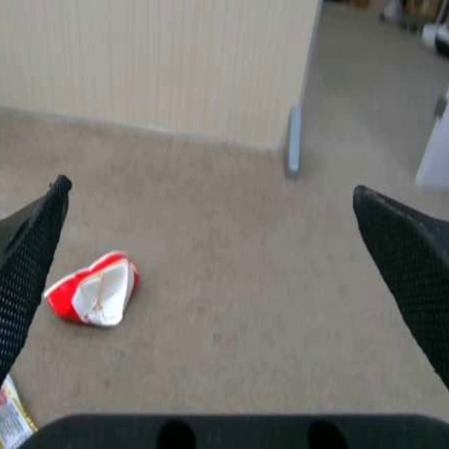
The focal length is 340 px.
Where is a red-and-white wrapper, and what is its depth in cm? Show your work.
Pixel: (91, 295)
Endpoints: (83, 269), (113, 325)
Span in pixels = √((113 - 83)² + (325 - 269)²) = 64 px
Real span ≈ 10.6 cm
Depth = focal length · real span / span in pixels = 340 · 10.6 / 64 = 56.3 cm
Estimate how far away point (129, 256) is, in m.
0.696
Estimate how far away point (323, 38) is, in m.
2.245
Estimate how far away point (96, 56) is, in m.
1.019
